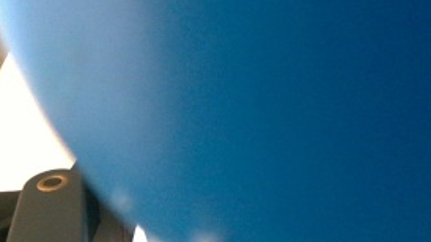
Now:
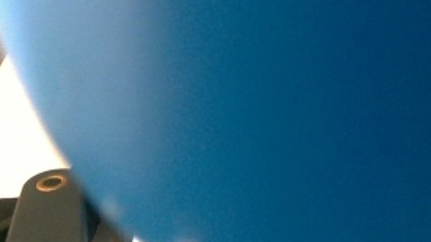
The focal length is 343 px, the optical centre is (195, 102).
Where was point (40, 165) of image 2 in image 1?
[42, 162]
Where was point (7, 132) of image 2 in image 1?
[12, 128]
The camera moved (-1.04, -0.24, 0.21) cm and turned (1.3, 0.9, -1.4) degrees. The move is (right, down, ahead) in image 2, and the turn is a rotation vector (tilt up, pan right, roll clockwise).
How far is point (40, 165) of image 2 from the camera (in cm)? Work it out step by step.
Match in image 1: (42, 162)
Lens distortion: small
Corrected for the turn = (42, 162) rotated by (-1.3, -0.9, 1.4) degrees = (33, 167)
Shift in x = 33 - 40 = -7 px, too small to triangulate
Estimated depth ~ 105.1 cm
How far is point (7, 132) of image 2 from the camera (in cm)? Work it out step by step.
Match in image 1: (12, 128)
Lens distortion: small
Corrected for the turn = (12, 128) rotated by (-1.3, -0.9, 1.4) degrees = (4, 132)
Shift in x = 4 - 7 = -3 px, too small to triangulate
Estimated depth ~ 113.5 cm
